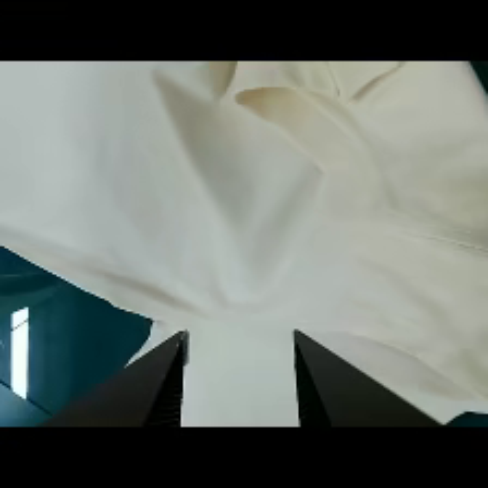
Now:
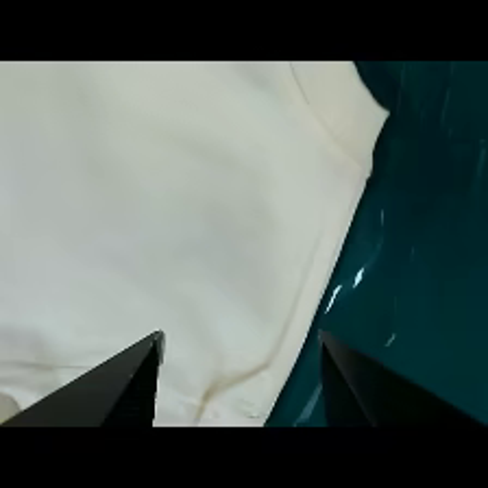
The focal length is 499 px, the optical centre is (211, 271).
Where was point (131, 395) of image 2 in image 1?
on the gripper
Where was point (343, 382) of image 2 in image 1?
on the gripper
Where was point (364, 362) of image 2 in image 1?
on the gripper
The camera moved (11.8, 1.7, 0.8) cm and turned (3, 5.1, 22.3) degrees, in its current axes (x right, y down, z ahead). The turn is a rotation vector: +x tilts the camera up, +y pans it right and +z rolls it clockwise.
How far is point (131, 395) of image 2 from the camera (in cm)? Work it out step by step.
Same point in image 1: it moves with the camera, so can't triangulate
Depth by eye ~ 13.1 cm
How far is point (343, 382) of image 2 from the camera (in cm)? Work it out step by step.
Same point in image 1: it moves with the camera, so can't triangulate
Depth by eye ~ 14.6 cm
